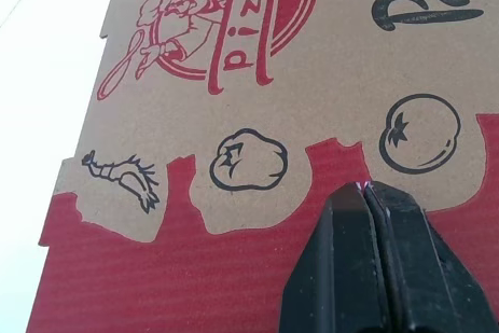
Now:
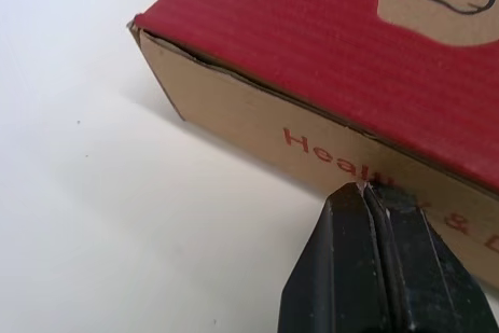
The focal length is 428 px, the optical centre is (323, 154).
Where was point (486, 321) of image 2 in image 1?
on the gripper
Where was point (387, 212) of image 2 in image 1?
on the gripper
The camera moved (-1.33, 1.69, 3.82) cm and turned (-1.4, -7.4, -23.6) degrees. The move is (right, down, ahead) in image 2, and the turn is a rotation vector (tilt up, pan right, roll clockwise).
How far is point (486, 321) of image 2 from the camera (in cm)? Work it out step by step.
Same point in image 1: it moves with the camera, so can't triangulate
Depth by eye ≈ 5.9 cm
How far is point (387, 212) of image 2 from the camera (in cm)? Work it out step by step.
Same point in image 1: it moves with the camera, so can't triangulate
Depth by eye ≈ 8.0 cm
